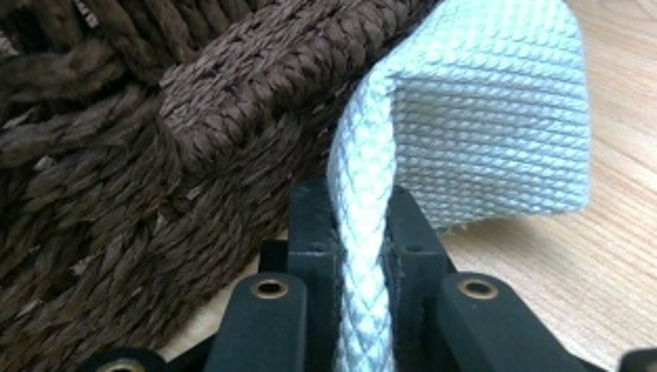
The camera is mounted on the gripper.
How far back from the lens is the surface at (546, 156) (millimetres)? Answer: Approximately 106 millimetres.
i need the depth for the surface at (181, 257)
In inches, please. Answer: Around 5.0 inches.
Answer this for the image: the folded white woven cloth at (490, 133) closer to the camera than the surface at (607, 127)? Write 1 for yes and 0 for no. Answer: 1
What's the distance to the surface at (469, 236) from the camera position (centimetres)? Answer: 14.8 centimetres.
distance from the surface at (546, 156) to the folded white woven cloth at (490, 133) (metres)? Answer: roughly 0.016 metres
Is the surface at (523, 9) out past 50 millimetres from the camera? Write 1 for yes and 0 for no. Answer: 1
